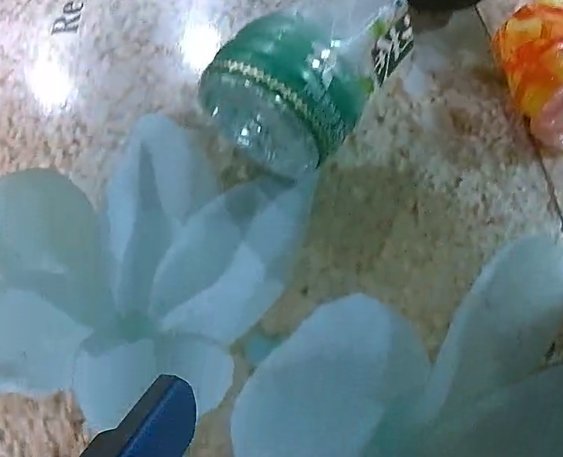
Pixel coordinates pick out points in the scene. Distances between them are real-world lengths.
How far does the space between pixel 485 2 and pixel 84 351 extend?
29.5 centimetres

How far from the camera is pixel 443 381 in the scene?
181 millimetres

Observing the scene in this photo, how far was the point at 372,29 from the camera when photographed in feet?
0.57

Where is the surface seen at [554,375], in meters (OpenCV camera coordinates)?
(0.119, 0.067, 0.178)

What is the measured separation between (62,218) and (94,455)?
0.15 m

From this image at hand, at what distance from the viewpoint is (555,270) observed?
0.20 meters

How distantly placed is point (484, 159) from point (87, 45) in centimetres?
23.1

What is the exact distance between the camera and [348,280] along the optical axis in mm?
197

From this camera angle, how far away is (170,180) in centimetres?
21.6

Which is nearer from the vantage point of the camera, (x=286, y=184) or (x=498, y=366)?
(x=498, y=366)

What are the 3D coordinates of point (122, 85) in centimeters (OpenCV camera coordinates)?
(-8.8, -7.5, 23.6)

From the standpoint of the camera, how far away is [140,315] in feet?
0.64

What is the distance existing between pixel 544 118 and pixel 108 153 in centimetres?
20.8

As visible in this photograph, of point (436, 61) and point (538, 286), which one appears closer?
point (538, 286)

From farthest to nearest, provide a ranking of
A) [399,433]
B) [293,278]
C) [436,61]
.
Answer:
[436,61]
[293,278]
[399,433]

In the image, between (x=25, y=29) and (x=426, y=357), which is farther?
(x=25, y=29)

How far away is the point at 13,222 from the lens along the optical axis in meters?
0.21

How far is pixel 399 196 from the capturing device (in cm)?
21.0

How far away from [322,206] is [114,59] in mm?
146

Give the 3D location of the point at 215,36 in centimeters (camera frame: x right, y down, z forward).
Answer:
(-4.0, -10.4, 24.5)

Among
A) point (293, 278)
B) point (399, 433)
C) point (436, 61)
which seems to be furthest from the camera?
point (436, 61)

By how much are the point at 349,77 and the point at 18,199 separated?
6.75 inches

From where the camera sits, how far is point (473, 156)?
216 mm
